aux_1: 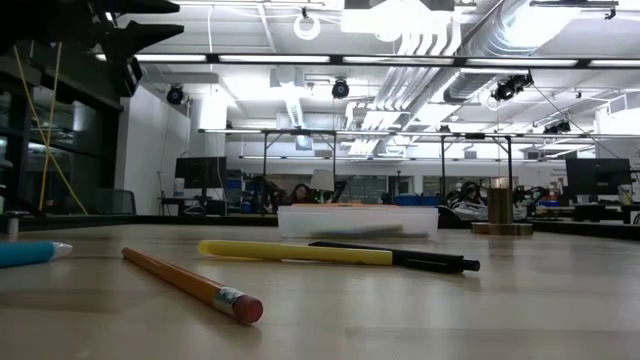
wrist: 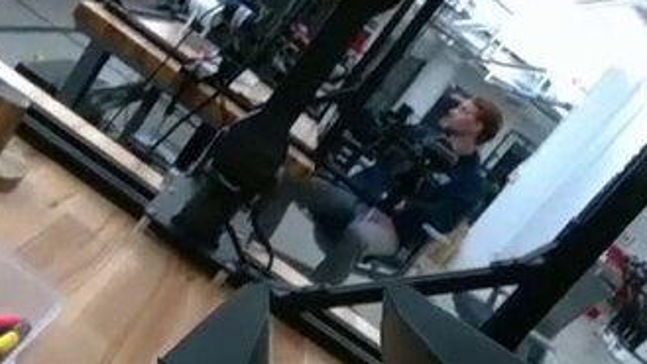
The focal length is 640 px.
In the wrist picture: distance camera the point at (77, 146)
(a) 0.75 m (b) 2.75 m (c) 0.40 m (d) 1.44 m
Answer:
(a) 0.75 m
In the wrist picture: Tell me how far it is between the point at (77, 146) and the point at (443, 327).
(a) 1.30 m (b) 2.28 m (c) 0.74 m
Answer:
(c) 0.74 m
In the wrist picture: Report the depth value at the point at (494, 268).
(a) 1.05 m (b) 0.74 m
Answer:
(b) 0.74 m
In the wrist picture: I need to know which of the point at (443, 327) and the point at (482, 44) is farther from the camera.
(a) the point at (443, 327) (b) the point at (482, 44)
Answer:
(b) the point at (482, 44)
